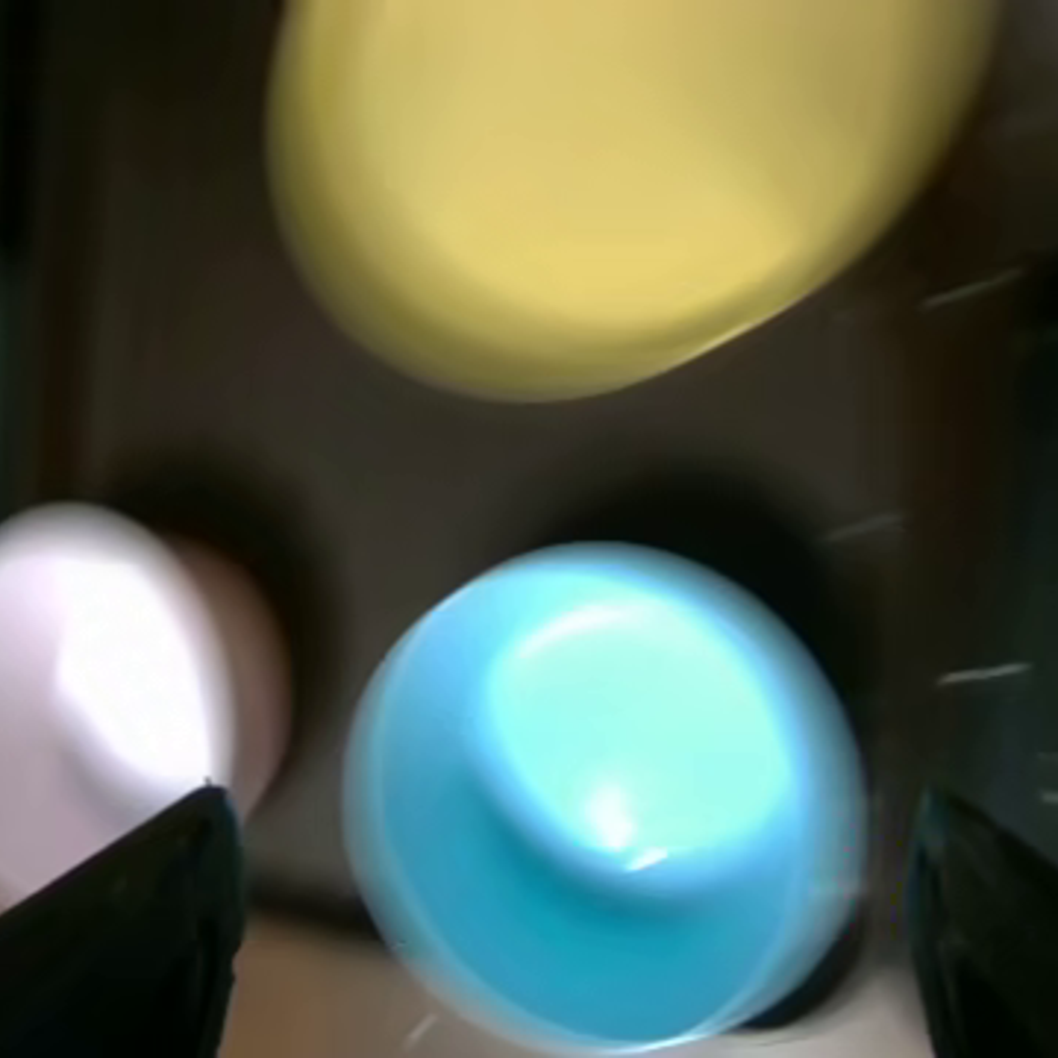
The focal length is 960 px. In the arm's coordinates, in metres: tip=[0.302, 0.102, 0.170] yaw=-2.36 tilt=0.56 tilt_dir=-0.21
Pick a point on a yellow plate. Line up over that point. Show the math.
Yellow plate: at (583, 174)
Going straight down, the gripper lands at: (773, 674)
Error right in the image ≈ -0.055 m
Error up in the image ≈ 0.143 m
Image right, in the arm's axes = (cos(yaw), sin(yaw)) = (cos(-2.36), sin(-2.36)) = (-0.710, -0.704)
Image up, in the arm's axes = (-sin(yaw), cos(yaw)) = (0.704, -0.710)
Move = error right * image right + error up * image up = -0.055 * (-0.710, -0.704) + 0.143 * (0.704, -0.710) = (0.140, -0.063) m
Target = tip + move = (0.302, 0.102) + (0.140, -0.063) = (0.442, 0.039) m
Length of the move = sqrt(0.140^2 + (-0.063)^2) = 0.154 m
Lined up before moving (within 0.02 m)? 0.154 >= 0.02, so no
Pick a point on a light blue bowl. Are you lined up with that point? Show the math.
Light blue bowl: at (603, 768)
Going straight down, the gripper lands at: (773, 674)
Error right in the image ≈ -0.048 m
Error up in the image ≈ -0.030 m
Image right, in the arm's axes = (cos(yaw), sin(yaw)) = (cos(-2.36), sin(-2.36)) = (-0.710, -0.704)
Image up, in the arm's axes = (-sin(yaw), cos(yaw)) = (0.704, -0.710)
Move = error right * image right + error up * image up = -0.048 * (-0.710, -0.704) + (-0.030) * (0.704, -0.710) = (0.013, 0.055) m
Target = tip + move = (0.302, 0.102) + (0.013, 0.055) = (0.315, 0.157) m
Length of the move = sqrt(0.013^2 + 0.055^2) = 0.057 m
Lined up (within 0.02 m)? 0.057 >= 0.02, so no
